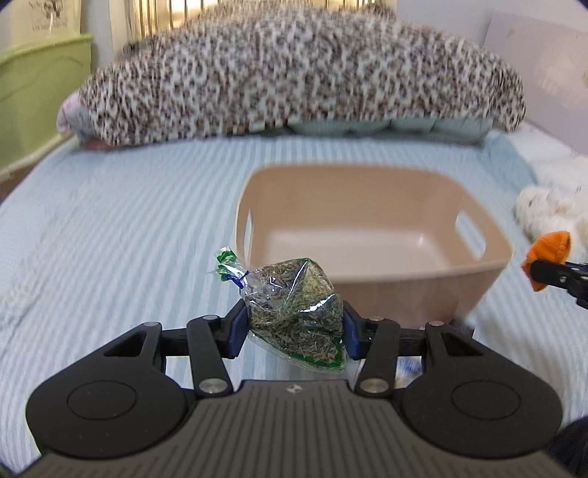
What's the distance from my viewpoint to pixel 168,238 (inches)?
15.5
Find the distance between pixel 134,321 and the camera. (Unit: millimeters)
283
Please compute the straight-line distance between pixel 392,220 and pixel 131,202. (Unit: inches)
18.8
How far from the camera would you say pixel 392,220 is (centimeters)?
40.7
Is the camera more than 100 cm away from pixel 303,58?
No
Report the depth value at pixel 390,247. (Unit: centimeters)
39.9
